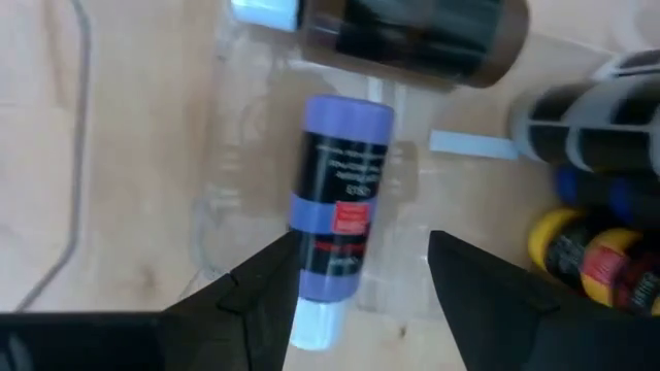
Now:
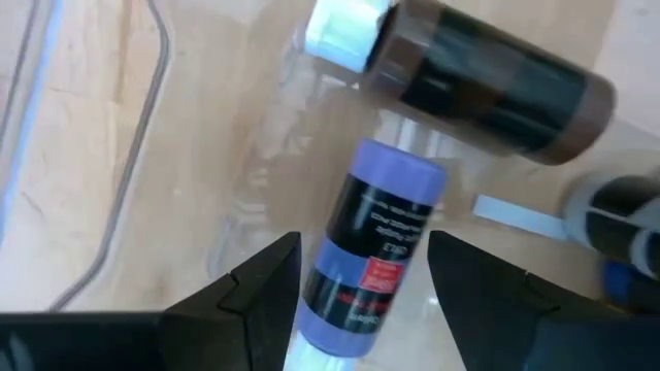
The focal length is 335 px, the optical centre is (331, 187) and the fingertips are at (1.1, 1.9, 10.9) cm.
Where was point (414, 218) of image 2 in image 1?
[370, 159]
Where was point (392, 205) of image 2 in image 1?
[347, 149]
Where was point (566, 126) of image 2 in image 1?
[490, 46]
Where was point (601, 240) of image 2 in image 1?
[545, 150]
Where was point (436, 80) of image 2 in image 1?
[364, 24]
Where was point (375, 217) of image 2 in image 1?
[334, 164]
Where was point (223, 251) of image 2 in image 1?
[201, 237]
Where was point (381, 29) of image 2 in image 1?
out of view
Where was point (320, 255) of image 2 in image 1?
[292, 212]
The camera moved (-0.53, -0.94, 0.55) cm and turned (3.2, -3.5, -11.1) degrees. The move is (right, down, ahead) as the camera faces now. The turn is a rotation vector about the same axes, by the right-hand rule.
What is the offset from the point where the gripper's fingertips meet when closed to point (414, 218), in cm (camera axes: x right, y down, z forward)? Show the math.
Same point in image 1: (370, 159)
Lens distortion: small
Without the rotation = (370, 159) rotated by (-3.2, 3.5, 11.1) degrees = (394, 188)
Disparity in y = 188 - 218 = -30 px
Pixels from centre = 188 - 187 = 1 px
Depth = (focal length * move down - pixels from centre * move ahead) / disparity = (335 * (-0.94) - 1 * 0.55) / (-30) = (-314.9 - 0.55) / (-30) = -315.45 / (-30) = 10.5 cm
Right of the camera = (x - centre x) * depth / focal length = (414 - 331) * 10.5 / 335 = 2.6 cm
Down from the camera = (y - centre y) * depth / focal length = (218 - 187) * 10.5 / 335 = 1.0 cm
Offset = (right, down, depth) - fingertips = (2.6, 1.0, 10.5) - (1.1, 1.9, 10.9) = (1.5, -0.9, -0.4) cm
Would the fingertips close on that exact spot? yes
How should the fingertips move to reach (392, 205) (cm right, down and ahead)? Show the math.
Same point in image 1: (347, 149)
Lens distortion: small
Without the rotation = (347, 149) rotated by (-3.2, 3.5, 11.1) degrees = (373, 173)
Disparity in y = 173 - 205 = -32 px
Pixels from centre = 173 - 187 = -14 px
Depth = (focal length * move down - pixels from centre * move ahead) / disparity = (335 * (-0.94) - (-14) * 0.55) / (-32) = (-314.9 - (-7.7)) / (-32) = -307.2 / (-32) = 9.6 cm
Right of the camera = (x - centre x) * depth / focal length = (392 - 331) * 9.6 / 335 = 1.7 cm
Down from the camera = (y - centre y) * depth / focal length = (205 - 187) * 9.6 / 335 = 0.5 cm
Offset = (right, down, depth) - fingertips = (1.7, 0.5, 9.6) - (1.1, 1.9, 10.9) = (0.6, -1.4, -1.3) cm
Would the fingertips close on that exact spot? maybe
